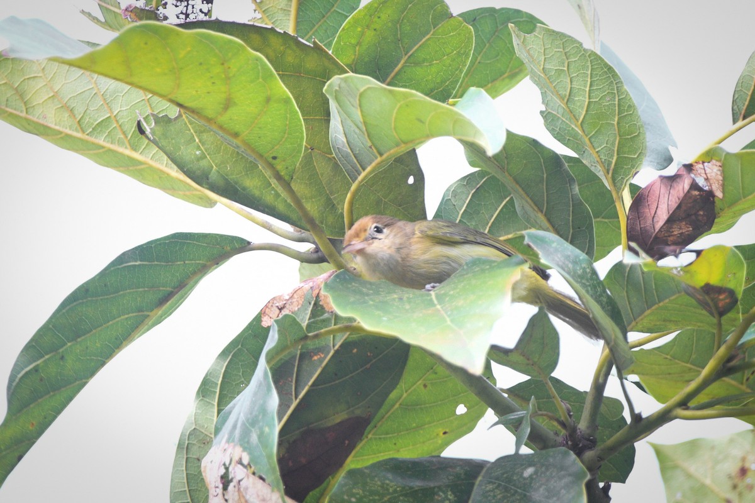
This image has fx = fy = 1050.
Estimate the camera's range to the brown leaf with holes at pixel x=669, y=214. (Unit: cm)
45.1
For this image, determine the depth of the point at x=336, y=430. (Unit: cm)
49.6
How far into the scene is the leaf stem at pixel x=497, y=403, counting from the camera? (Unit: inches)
18.0
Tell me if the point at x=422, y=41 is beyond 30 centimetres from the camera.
yep
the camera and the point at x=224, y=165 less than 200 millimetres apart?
nope
